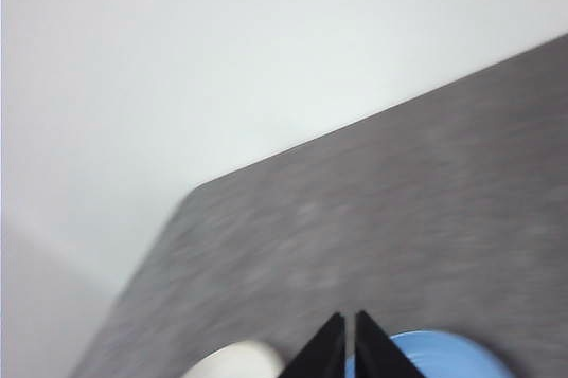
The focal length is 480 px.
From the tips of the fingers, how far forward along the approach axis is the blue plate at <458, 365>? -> Still 8.5in.
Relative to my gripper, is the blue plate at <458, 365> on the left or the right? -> My answer: right.
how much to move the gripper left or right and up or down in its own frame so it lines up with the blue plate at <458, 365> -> It's 3.5in to the right and 7.3in down.
